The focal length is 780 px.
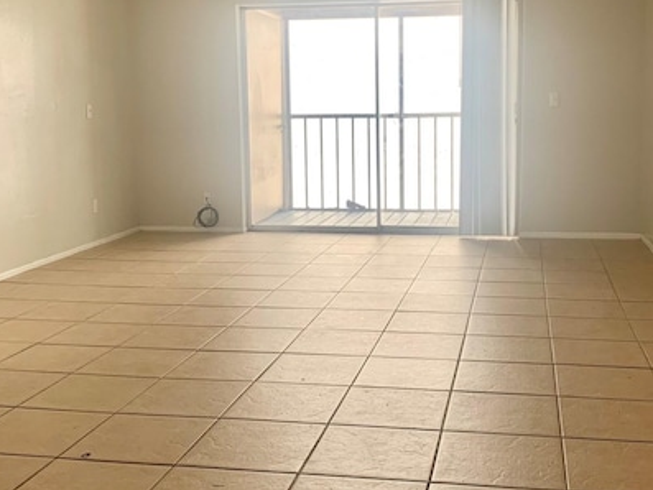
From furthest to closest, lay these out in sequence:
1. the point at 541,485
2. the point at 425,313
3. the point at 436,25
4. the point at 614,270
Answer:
the point at 436,25 → the point at 614,270 → the point at 425,313 → the point at 541,485

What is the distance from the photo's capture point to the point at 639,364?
323 cm

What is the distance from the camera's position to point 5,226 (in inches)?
207

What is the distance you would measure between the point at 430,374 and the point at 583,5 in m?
3.96

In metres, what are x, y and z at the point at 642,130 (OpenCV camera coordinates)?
(2.44, -0.88, 5.89)

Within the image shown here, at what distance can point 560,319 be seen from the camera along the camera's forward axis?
12.9 ft

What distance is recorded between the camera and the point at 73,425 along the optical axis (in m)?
2.83

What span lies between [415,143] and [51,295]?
4056 mm

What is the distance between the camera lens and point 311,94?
7.77m

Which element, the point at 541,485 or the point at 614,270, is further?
the point at 614,270

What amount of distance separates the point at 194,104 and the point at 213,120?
21 cm

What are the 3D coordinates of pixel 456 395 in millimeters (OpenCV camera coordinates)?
(489, 563, 2964)

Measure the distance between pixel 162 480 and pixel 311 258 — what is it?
3382 millimetres

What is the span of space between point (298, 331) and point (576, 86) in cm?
348

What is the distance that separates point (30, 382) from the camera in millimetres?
3271

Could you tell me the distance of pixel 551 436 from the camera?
102 inches

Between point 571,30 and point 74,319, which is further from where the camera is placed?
point 571,30

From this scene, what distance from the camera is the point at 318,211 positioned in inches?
317

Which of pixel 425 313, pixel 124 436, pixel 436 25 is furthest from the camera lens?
pixel 436 25

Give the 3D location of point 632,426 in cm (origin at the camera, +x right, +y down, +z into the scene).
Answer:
(103, 61, 263)

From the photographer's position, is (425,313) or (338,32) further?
(338,32)

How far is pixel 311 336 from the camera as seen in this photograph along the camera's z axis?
3762mm

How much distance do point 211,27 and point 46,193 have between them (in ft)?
6.68
